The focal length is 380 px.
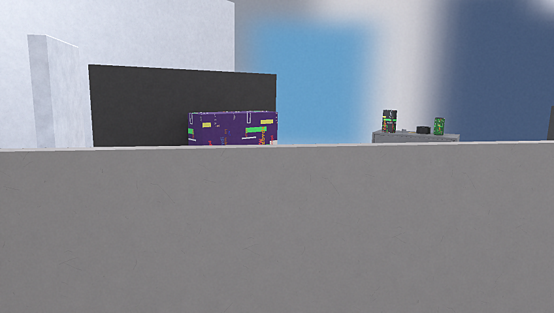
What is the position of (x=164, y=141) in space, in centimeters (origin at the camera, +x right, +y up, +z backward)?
(-28.2, 3.7, -94.7)

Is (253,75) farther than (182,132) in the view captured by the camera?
Yes

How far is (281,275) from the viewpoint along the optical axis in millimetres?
433

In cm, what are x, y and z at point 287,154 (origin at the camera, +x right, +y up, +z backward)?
(1.2, 0.2, -41.0)

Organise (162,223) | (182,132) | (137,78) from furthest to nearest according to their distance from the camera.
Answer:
(182,132) → (137,78) → (162,223)

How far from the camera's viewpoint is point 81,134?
6.642ft

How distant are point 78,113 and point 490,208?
2.002 metres

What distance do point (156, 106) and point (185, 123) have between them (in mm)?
88

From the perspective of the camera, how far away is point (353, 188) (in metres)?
0.435

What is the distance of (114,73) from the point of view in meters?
0.850

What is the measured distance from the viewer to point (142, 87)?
0.894 m

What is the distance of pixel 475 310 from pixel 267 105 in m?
0.776

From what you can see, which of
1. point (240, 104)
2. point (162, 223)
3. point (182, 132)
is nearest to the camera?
point (162, 223)

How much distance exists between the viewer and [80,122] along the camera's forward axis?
6.576ft

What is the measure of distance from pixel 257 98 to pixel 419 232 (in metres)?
0.727

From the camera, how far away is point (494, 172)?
478mm

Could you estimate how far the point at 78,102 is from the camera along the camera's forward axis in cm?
198.8

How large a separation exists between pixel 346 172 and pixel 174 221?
0.195 meters

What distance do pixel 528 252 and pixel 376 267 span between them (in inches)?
8.88

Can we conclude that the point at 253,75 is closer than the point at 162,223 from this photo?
No

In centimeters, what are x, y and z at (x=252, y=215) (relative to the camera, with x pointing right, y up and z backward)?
(-2.7, -6.4, -41.2)

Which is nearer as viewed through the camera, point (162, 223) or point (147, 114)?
point (162, 223)

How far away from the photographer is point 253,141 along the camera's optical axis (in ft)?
2.748
